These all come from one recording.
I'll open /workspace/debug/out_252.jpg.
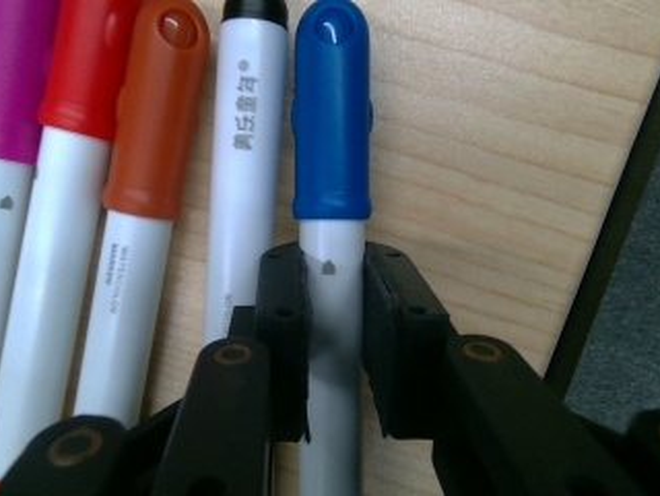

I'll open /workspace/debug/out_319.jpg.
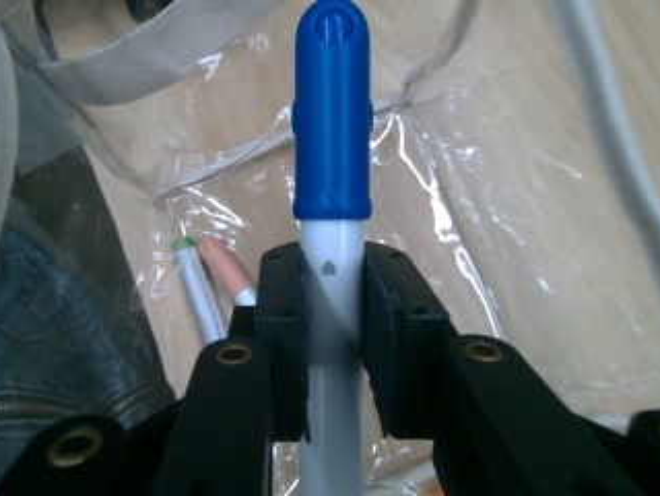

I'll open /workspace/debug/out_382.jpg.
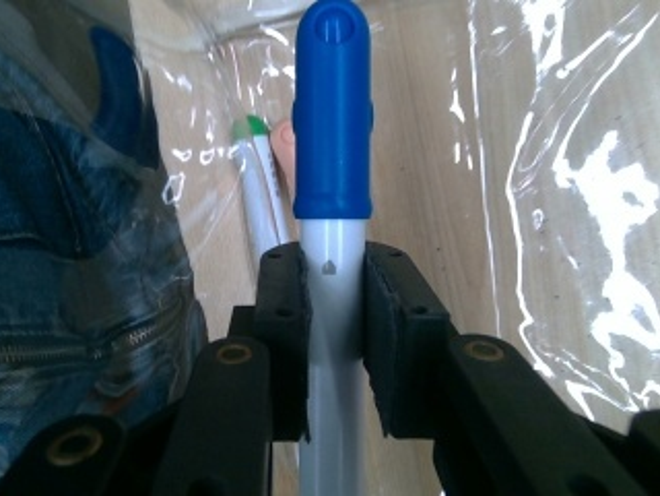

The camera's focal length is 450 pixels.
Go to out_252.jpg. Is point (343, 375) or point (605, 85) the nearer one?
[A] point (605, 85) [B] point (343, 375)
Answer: [B]
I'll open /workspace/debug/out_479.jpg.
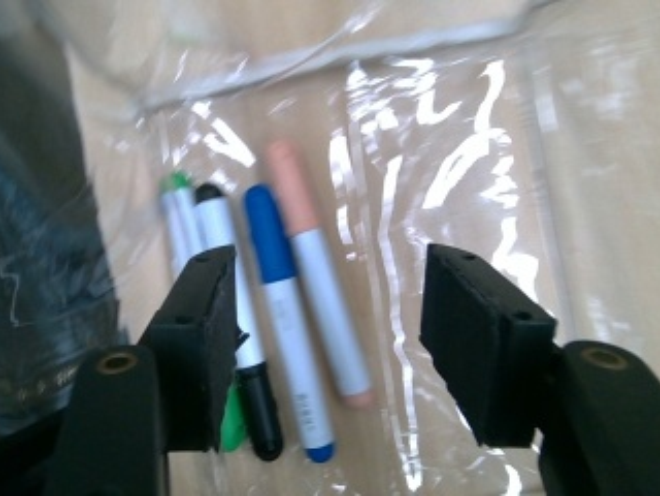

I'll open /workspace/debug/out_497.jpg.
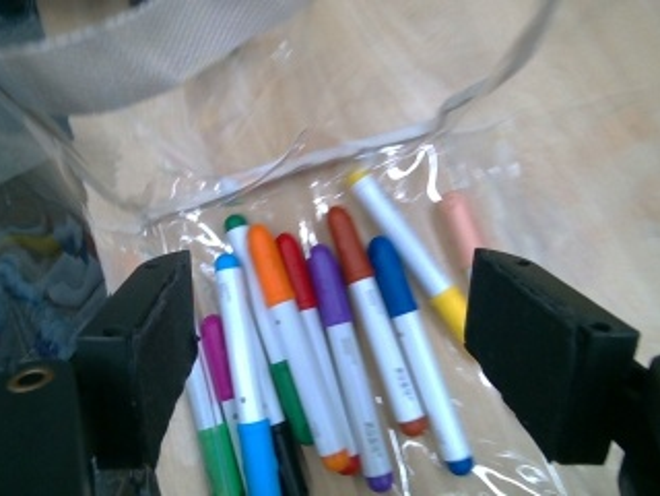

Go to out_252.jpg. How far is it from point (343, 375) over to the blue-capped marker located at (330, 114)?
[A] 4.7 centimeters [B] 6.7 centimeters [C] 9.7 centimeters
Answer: [A]
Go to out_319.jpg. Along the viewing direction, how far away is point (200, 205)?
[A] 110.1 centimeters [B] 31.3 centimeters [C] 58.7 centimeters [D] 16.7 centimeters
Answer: [B]
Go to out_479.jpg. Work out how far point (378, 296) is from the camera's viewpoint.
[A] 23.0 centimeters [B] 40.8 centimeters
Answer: [A]
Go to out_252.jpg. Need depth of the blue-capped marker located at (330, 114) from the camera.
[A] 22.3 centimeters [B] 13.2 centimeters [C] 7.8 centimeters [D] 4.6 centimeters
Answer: [C]
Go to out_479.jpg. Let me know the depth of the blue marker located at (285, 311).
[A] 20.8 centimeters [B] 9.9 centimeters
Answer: [A]
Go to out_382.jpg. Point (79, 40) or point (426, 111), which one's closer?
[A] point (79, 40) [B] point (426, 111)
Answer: [B]
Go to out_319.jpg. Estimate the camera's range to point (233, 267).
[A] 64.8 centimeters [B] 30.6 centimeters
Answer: [B]
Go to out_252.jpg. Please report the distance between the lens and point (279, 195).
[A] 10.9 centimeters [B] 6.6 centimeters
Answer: [A]
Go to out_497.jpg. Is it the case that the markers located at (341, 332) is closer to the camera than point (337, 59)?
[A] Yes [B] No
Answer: [A]
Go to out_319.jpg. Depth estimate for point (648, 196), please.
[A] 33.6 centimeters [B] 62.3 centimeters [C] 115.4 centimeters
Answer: [A]
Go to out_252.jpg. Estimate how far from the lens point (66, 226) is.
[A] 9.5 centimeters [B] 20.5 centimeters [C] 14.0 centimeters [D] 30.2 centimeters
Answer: [A]
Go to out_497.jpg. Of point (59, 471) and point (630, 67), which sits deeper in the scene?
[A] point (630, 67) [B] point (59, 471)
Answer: [A]
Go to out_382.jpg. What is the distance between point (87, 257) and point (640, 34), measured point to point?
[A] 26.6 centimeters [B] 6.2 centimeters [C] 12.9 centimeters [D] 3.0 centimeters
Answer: [A]
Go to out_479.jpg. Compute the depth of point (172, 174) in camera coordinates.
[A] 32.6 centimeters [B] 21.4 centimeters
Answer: [B]
